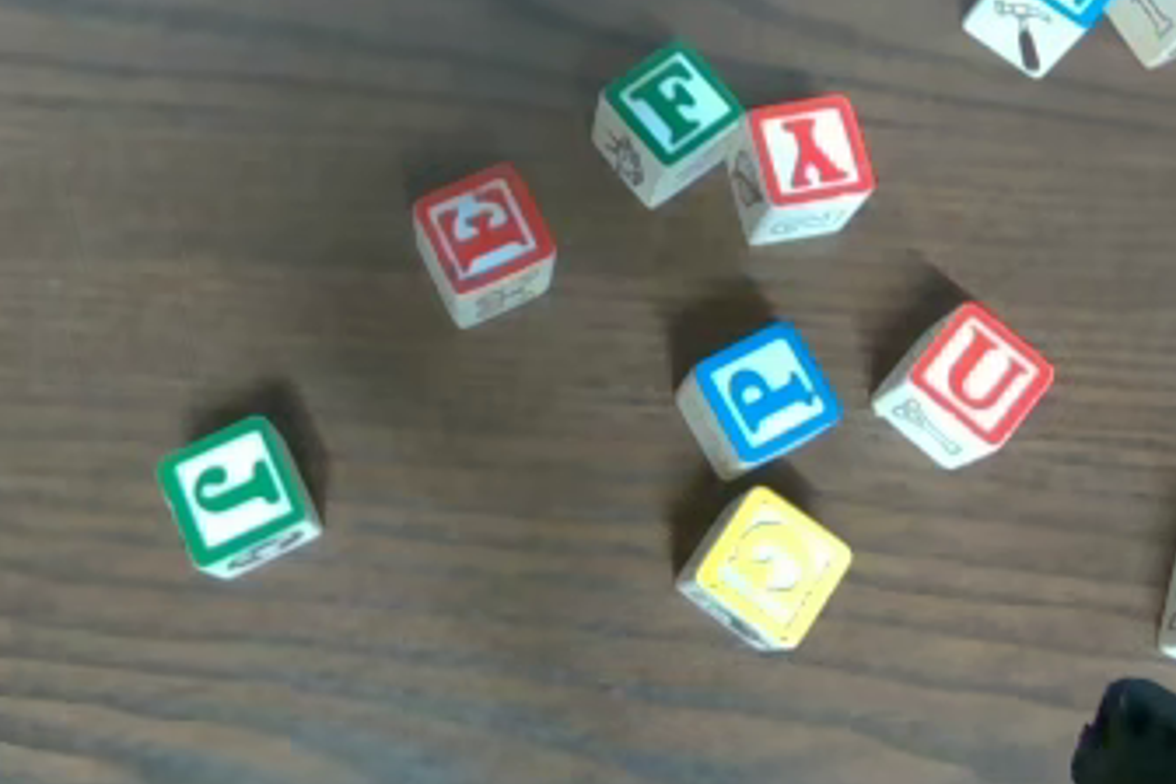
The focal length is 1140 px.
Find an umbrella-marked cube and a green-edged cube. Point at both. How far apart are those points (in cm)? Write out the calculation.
Umbrella-marked cube: pixel (666, 120), depth ≈ 31.4 cm
Green-edged cube: pixel (239, 498), depth ≈ 28.1 cm
Offset across the image ≈ 14.8 cm
Depth offset = 31.4 - 28.1 = 3.3 cm
Straight-line distance = √(offset across the image² + depth offset²) = √(14.8² + 3.3²) = 15.2 cm
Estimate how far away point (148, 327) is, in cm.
32.2
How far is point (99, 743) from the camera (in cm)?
29.2
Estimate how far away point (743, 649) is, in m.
0.31
